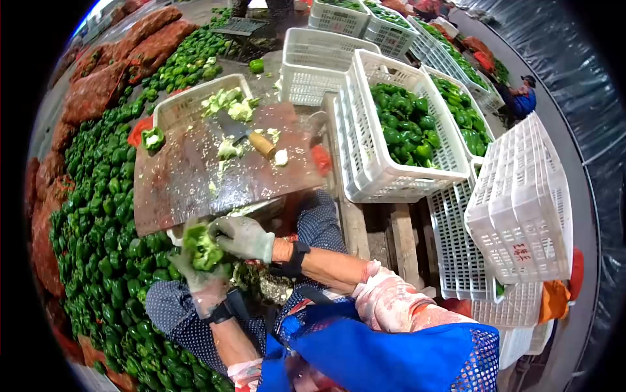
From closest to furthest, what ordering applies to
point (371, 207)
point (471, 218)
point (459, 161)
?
1. point (471, 218)
2. point (459, 161)
3. point (371, 207)

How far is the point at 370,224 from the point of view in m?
0.867

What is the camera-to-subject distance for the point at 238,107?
0.473 m

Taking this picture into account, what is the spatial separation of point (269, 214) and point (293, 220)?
0.409 ft

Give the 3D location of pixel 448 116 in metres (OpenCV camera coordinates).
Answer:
(0.440, -0.322, 0.607)

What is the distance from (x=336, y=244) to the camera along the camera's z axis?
0.541 metres

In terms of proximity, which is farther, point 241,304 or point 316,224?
point 316,224

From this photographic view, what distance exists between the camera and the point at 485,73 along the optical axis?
1990mm

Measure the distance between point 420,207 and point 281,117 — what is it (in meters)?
0.734

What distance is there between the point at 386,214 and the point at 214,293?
723 mm

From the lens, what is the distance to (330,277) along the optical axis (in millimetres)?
336

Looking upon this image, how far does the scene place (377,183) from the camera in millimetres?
546

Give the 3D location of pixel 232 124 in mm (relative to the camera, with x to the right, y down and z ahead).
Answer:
(-270, -215, 479)

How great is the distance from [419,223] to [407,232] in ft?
0.839

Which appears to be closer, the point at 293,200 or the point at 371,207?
the point at 293,200

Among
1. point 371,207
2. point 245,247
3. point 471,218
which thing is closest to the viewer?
point 245,247

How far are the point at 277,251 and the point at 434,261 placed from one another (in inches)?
32.87

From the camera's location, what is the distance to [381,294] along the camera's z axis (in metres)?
0.276

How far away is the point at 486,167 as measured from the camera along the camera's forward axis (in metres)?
0.554

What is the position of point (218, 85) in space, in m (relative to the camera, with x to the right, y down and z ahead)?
(-0.399, -0.416, 0.545)

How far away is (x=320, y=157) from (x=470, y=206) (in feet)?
1.904

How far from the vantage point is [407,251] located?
70.3 centimetres

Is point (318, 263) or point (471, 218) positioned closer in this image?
point (318, 263)
